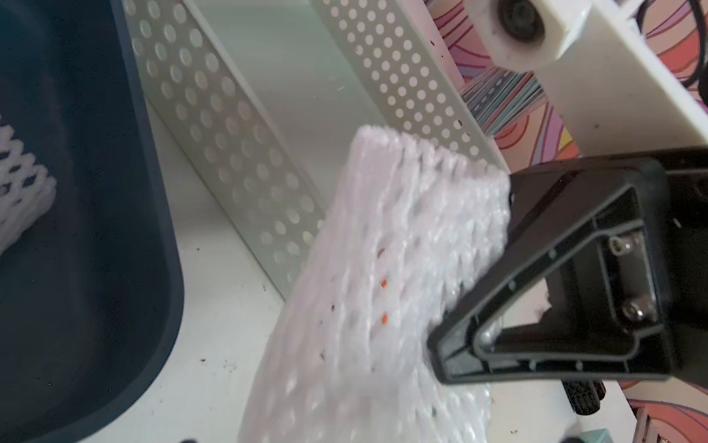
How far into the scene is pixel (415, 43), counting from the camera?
From where the picture was taken, pixel (415, 43) is about 42.7 cm away.
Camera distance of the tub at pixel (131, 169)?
From the viewpoint of this photo, the tub at pixel (131, 169) is 20.3 cm away.
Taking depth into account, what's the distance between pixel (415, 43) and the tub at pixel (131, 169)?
Pixel (415, 43) and the tub at pixel (131, 169) are 31.0 cm apart.
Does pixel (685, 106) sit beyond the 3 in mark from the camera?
Yes.
